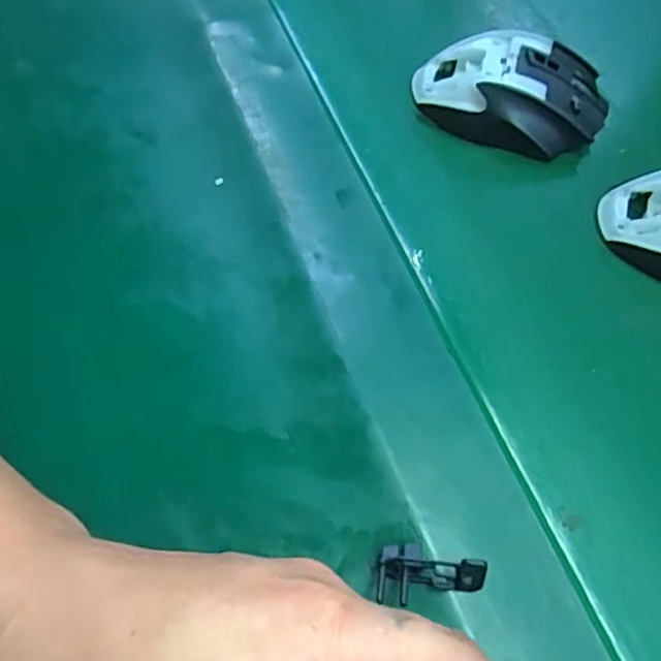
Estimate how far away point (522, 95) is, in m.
0.363
